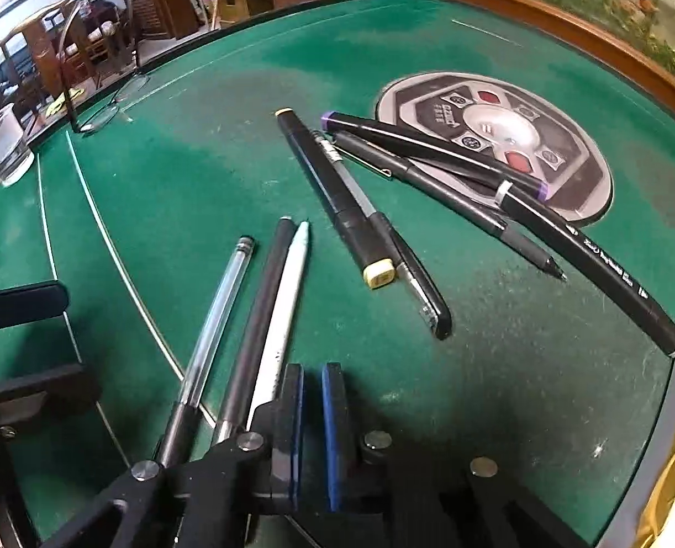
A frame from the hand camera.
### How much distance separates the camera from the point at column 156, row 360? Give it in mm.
Close to 133 mm.

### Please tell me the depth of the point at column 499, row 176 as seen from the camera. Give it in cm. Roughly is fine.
Around 17 cm.

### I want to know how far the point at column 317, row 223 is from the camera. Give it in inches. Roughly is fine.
7 in from the camera.

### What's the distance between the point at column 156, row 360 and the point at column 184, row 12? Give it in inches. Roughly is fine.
Straight line: 155 in.

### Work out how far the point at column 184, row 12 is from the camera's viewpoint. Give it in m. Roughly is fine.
I'd estimate 2.48 m.

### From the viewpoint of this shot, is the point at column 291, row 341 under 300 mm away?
Yep.

